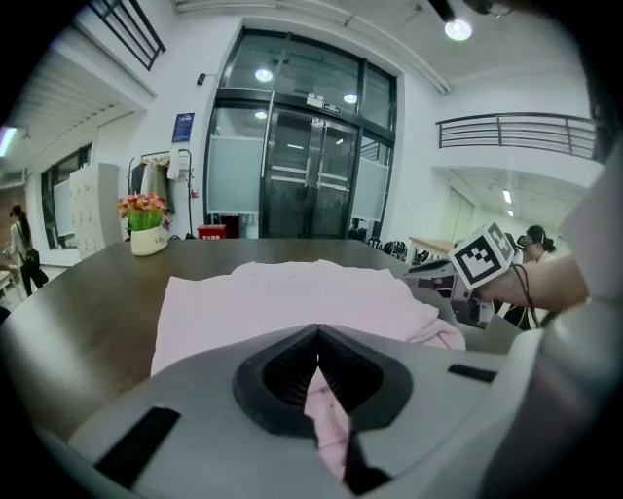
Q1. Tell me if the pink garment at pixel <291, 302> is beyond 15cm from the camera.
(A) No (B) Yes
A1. (B) Yes

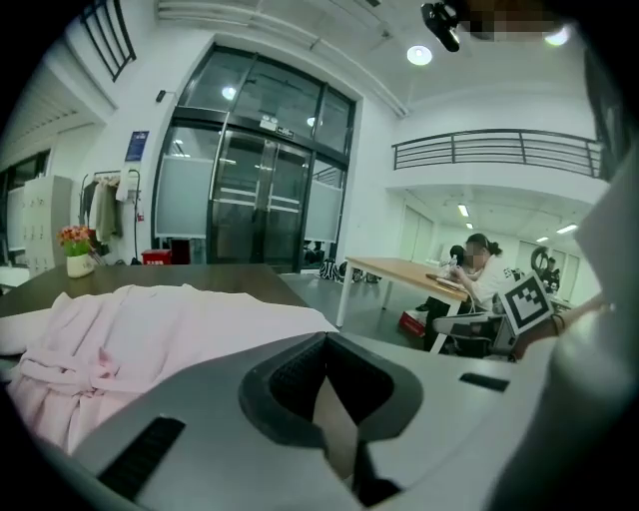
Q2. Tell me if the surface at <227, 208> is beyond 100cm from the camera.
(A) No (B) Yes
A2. (B) Yes

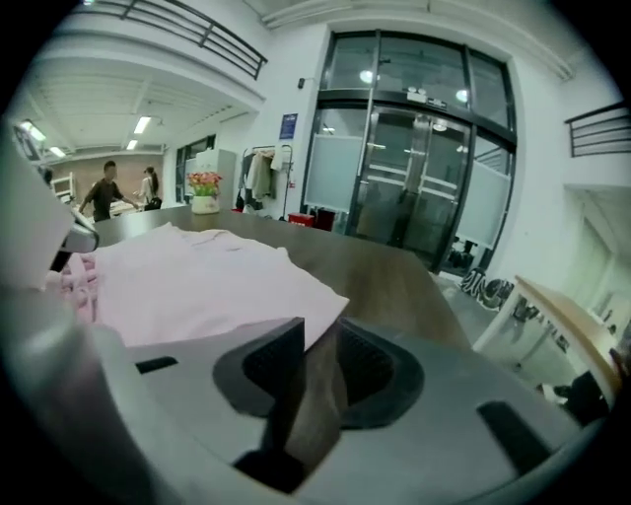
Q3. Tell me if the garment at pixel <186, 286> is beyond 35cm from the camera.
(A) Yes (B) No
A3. (B) No

